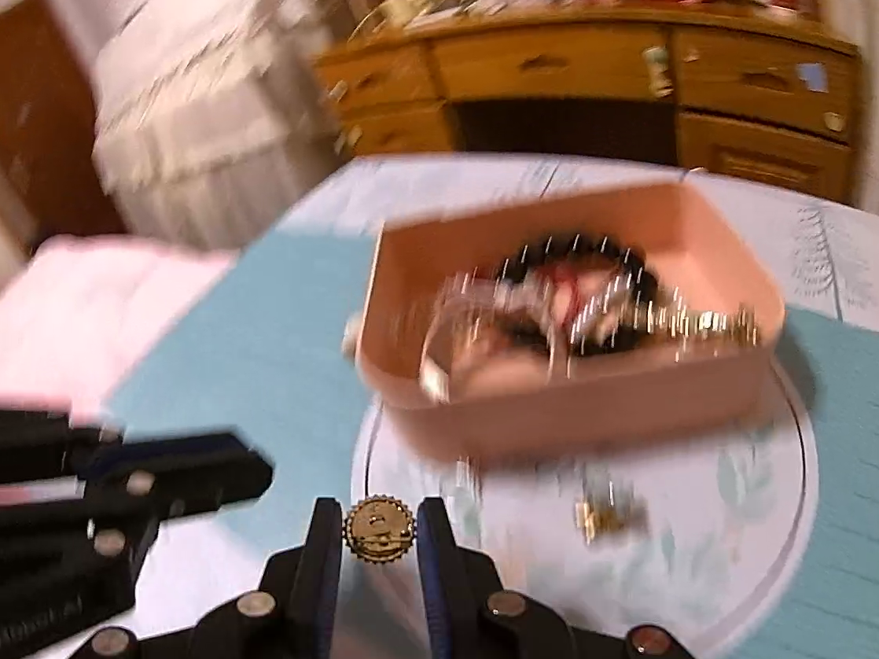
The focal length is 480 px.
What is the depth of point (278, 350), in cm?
29.5
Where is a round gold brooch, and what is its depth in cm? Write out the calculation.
Location: (377, 531)
Edges: (378, 495), (378, 563)
Size in pixels = 563 - 495 = 68 px
Actual size ≈ 1.8 cm
Distance from the camera = focal length * actual size / size in pixels = 480 * 1.8 / 68 = 12.7 cm
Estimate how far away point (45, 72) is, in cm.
206.4
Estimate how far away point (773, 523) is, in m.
0.126
